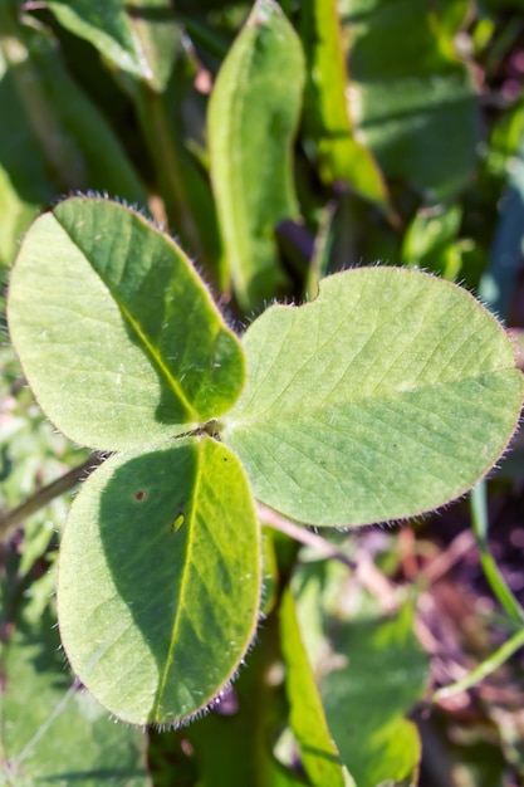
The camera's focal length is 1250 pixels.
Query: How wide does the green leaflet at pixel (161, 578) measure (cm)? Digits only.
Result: 1.5
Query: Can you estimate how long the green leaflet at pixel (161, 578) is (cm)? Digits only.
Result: 2.2
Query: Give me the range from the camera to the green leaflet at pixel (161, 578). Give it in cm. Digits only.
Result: 9.7
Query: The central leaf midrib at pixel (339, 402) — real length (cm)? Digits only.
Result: 2.3
